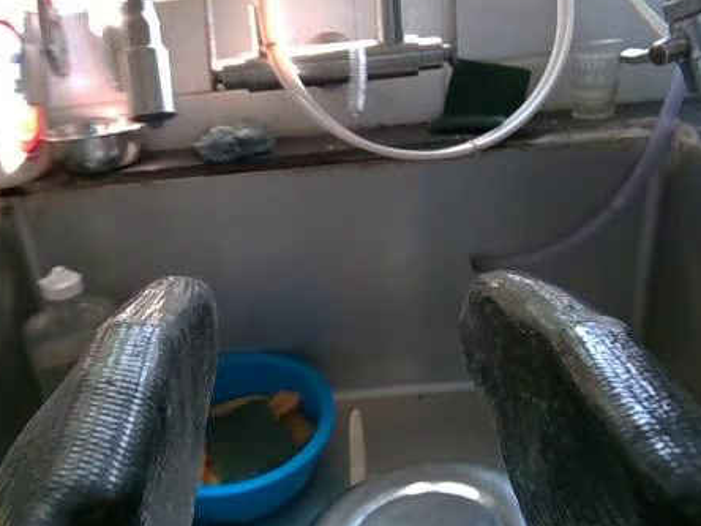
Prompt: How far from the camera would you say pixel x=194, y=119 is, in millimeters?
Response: 523 millimeters.

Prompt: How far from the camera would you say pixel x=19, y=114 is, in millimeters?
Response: 477 millimeters.

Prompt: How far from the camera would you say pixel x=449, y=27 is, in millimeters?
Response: 496 millimeters.

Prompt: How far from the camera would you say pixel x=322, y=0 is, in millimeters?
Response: 494 millimeters.

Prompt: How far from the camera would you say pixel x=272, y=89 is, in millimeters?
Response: 487 millimeters.

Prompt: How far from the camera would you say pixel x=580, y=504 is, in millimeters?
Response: 68 millimeters.

